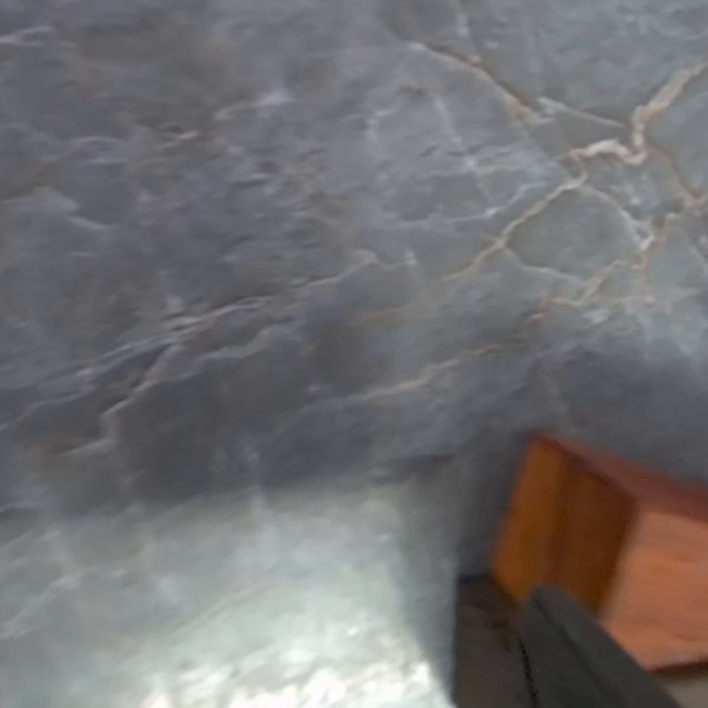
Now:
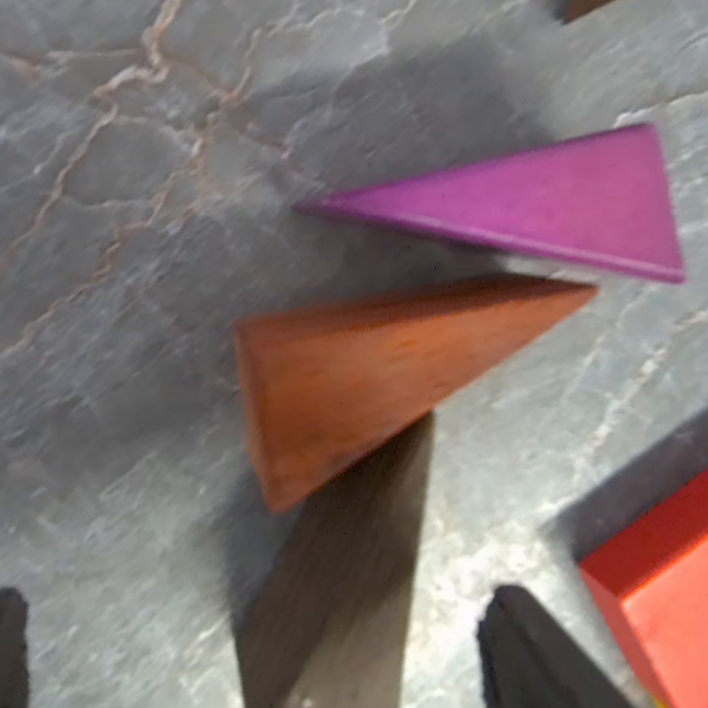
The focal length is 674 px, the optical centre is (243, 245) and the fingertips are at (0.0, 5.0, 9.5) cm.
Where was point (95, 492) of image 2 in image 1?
[437, 556]
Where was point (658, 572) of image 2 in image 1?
out of view
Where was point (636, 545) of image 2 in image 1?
out of view
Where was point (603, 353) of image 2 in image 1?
out of view
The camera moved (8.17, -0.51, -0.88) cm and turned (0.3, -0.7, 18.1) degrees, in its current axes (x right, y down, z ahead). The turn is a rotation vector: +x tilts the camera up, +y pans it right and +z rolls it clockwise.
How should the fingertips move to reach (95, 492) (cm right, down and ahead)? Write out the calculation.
Same point in image 1: (437, 556)
Lens distortion: small
Corrected for the turn = (437, 556) rotated by (-0.3, 0.7, -18.1) degrees = (535, 484)
Parallax in x = 535 − 95 = 440 px
Pixels from centre = 535 − 243 = 292 px
Depth = (focal length × move right − pixels from centre × move ahead) / parallax = (674 × 8.17 − 292 × (-0.88)) / 440 = (5506.58 − (-256.96)) / 440 = 5763.54 / 440 = 13.1 cm
Right of the camera ≈ -2.9 cm
Down from the camera ≈ 4.5 cm
From the fingertips = (right, down, depth) − fingertips = (-2.9, 4.5, 13.1) − (0.0, 5.0, 9.5) = (-2.9, -0.5, 3.6) cm
Would closing now pinch that exact spot? no
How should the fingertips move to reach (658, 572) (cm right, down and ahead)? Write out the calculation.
Same point in image 1: out of view, so can't triangulate
Depth by eye ≈ 13.1 cm
Right of the camera ≈ 8.1 cm
Down from the camera ≈ 6.0 cm
From the fingertips = (right, down, depth) − fingertips = (8.1, 6.0, 13.1) − (0.0, 5.0, 9.5) = (8.1, 1.0, 3.6) cm
Would closing now pinch that exact spot? no
